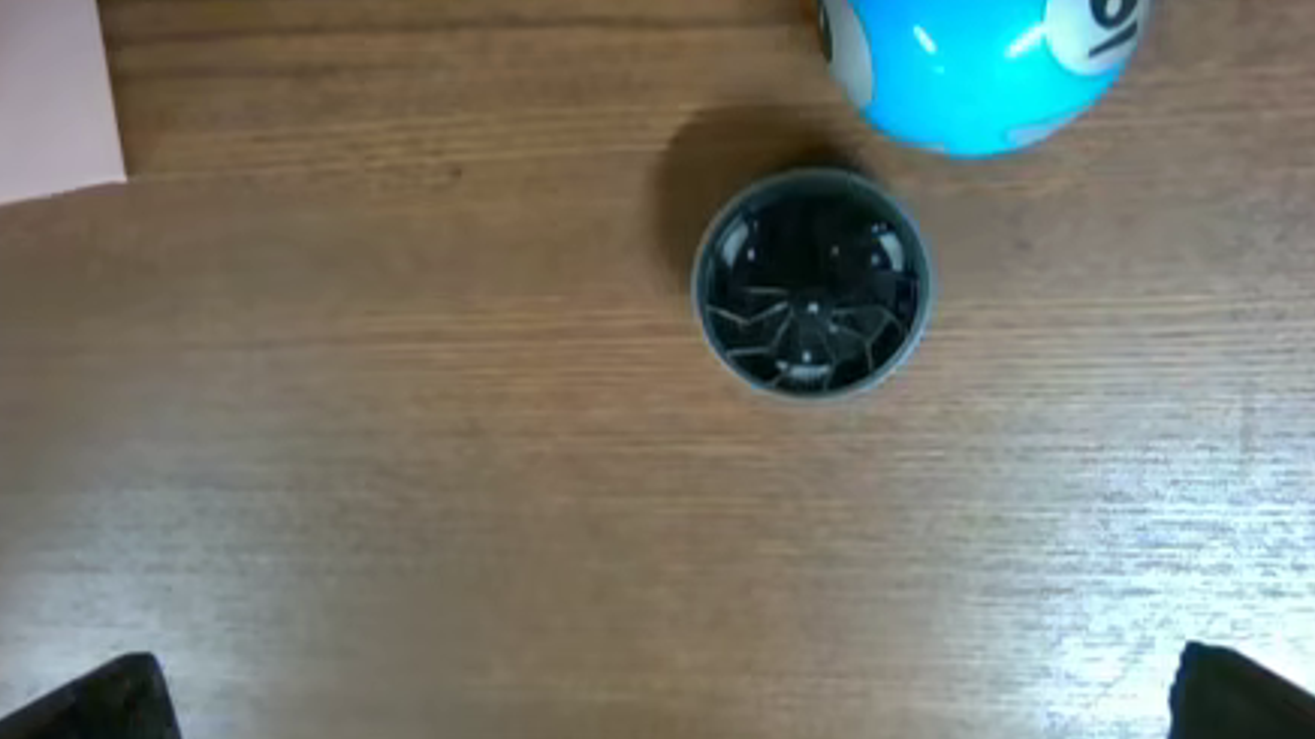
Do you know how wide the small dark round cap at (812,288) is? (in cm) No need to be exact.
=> Approximately 5 cm.
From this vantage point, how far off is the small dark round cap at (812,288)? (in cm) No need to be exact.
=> I'd say 21 cm.
